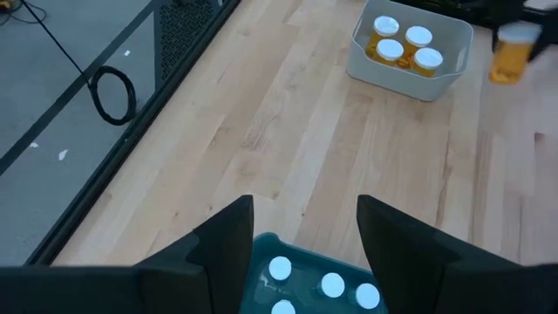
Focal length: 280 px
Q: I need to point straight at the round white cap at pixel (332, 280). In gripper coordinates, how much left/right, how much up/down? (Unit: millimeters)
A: Right: 49 mm; down: 187 mm.
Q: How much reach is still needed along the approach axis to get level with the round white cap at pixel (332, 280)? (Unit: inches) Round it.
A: Roughly 6 in.
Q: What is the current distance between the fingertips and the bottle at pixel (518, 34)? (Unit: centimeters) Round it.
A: Roughly 42 cm.
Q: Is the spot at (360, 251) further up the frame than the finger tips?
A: No.
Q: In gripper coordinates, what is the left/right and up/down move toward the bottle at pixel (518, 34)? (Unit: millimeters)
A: Right: 288 mm; up: 83 mm.
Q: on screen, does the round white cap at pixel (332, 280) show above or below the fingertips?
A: Below.
